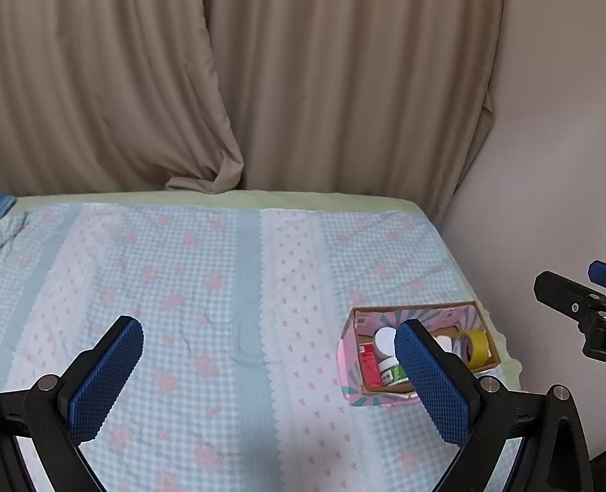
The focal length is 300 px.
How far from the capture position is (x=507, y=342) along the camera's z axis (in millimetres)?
784

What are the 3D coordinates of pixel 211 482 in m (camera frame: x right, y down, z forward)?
(-0.145, 0.416, 0.388)

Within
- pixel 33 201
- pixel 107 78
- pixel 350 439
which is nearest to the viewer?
pixel 350 439

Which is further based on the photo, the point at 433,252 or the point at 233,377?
the point at 433,252

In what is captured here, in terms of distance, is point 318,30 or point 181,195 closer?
point 318,30

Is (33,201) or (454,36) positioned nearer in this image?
(454,36)

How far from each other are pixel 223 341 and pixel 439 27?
41.90 inches

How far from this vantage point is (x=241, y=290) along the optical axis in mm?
735

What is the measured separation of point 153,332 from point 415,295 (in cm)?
66.9

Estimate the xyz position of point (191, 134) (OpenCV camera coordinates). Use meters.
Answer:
(-0.316, -0.323, 0.782)

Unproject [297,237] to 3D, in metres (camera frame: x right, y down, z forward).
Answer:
(-0.015, -0.027, 0.906)

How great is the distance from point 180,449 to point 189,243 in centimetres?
57.1

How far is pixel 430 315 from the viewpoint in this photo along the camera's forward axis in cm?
64.2

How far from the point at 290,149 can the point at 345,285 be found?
47.5 centimetres

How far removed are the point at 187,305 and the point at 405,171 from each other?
87.3 centimetres

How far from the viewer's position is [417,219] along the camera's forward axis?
3.423ft

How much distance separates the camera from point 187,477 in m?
0.384

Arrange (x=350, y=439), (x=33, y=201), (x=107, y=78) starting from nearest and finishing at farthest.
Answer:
(x=350, y=439)
(x=107, y=78)
(x=33, y=201)

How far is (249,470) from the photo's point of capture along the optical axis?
41.9cm

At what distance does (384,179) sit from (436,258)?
365mm

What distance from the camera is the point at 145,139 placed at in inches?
29.80

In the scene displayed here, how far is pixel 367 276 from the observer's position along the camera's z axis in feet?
2.685

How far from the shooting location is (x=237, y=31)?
65.5 centimetres
